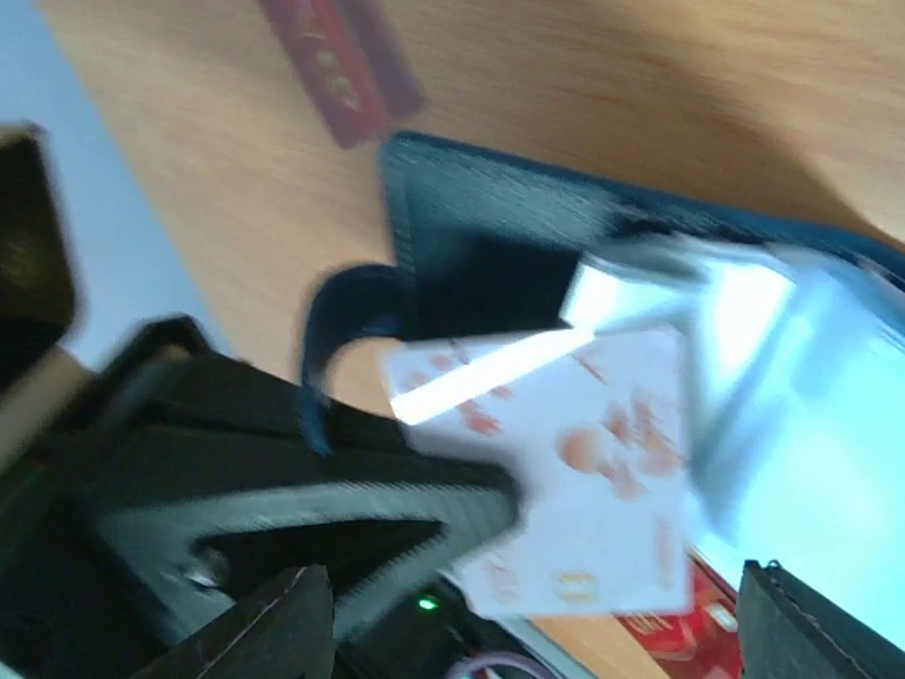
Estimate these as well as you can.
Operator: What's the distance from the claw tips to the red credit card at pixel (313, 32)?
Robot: 16.0 cm
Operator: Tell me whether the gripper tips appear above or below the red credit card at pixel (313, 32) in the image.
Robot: below
